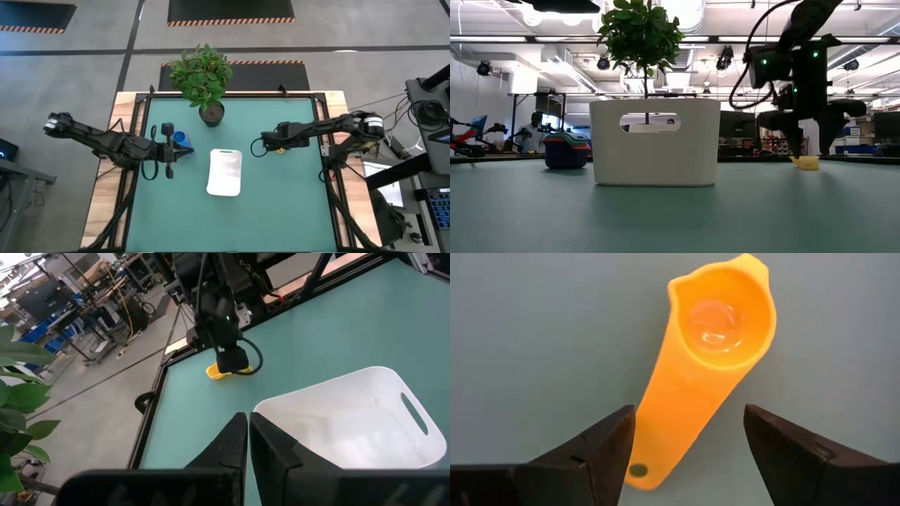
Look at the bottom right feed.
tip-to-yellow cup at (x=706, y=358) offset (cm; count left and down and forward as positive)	-0.5, -2.9, 0.0
